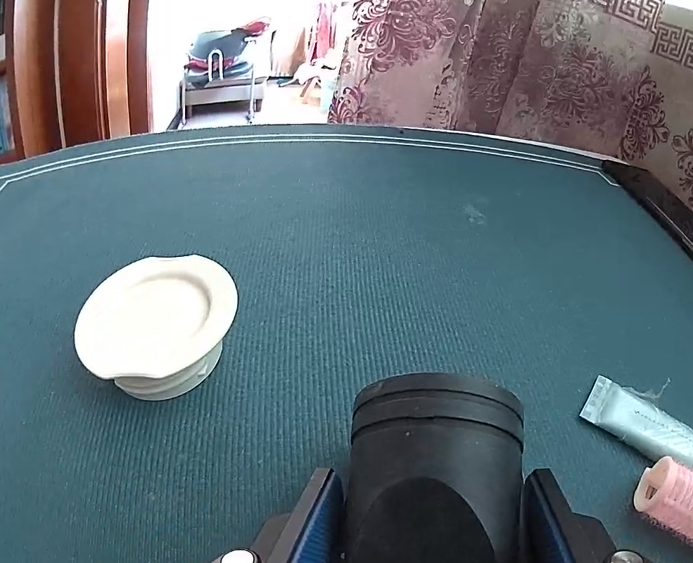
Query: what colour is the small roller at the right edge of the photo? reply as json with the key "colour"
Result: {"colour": "pink"}
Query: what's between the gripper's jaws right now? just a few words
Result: a black cylindrical object
Query: How far is the spot seen at (437,504) to pixel (287,43)? (Unit: inches) A rough figure will do. Return JSON.
Result: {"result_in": 167}
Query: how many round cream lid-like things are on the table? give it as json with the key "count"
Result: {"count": 1}
